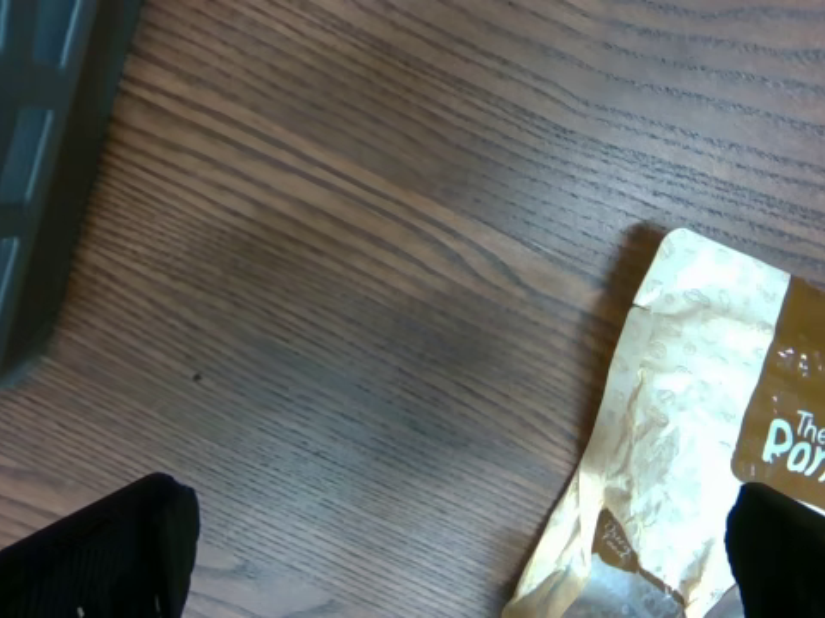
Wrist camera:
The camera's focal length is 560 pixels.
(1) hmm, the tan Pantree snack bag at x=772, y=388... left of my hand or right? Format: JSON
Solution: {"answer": "right"}
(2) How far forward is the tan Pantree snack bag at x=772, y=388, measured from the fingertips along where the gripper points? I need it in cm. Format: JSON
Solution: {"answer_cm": 7.4}
